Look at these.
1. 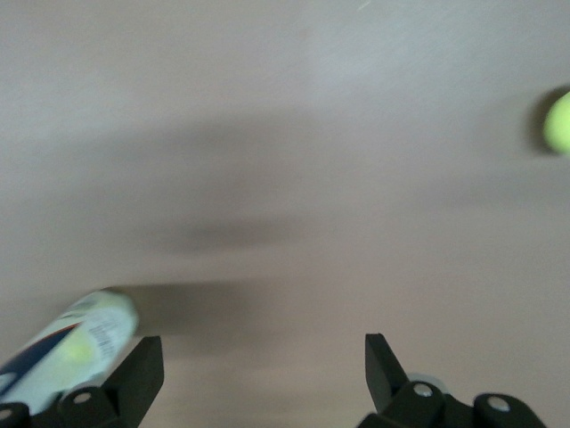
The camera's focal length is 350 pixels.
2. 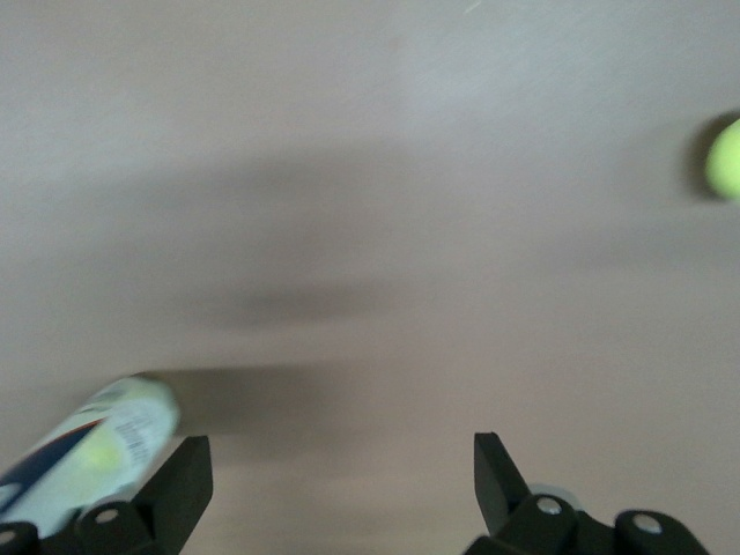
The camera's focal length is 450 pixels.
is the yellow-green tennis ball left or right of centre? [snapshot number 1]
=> right
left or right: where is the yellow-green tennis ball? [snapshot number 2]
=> right
